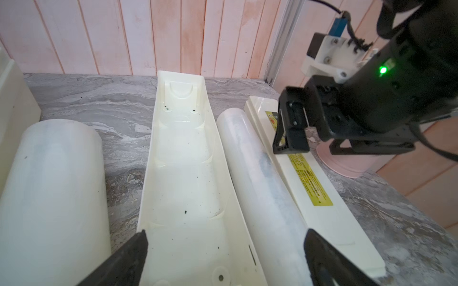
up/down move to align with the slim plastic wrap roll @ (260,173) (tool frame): Down: 2.7 cm
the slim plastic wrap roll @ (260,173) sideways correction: Right: 4.3 cm
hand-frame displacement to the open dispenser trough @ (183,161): Left: 6.4 cm, down: 4.3 cm, forward: 14.9 cm
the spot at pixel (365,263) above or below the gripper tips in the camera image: Below
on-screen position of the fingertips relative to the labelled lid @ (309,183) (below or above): Below
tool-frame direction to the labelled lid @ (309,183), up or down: Down
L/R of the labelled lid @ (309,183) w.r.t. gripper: Right
